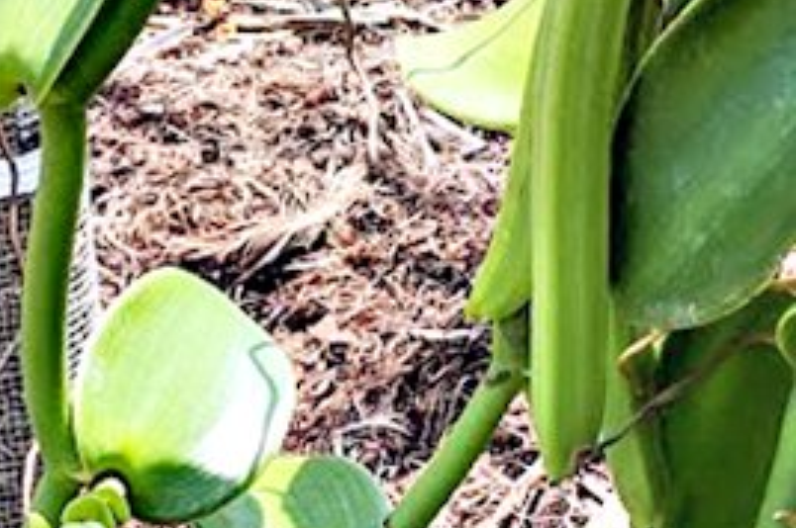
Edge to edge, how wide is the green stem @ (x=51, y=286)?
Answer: 1.3 cm
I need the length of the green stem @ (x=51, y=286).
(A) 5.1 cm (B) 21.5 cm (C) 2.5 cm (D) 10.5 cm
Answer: D
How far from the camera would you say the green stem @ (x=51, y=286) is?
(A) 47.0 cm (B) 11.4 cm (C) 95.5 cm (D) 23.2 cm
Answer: C
